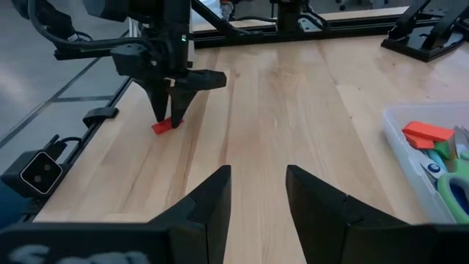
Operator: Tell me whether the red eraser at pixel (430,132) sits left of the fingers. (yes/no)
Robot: No.
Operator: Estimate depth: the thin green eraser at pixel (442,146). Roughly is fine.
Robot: That's 28 centimetres.
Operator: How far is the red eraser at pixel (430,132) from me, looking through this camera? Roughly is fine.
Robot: It's roughly 29 centimetres from the lens.
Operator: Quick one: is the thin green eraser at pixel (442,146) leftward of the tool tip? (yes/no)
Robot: No.
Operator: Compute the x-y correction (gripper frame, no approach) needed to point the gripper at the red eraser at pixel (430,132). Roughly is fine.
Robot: Move the gripper 23 centimetres right and 5 centimetres down.
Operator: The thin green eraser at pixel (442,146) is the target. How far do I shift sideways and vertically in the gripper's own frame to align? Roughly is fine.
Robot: Move 24 centimetres right and 6 centimetres down.
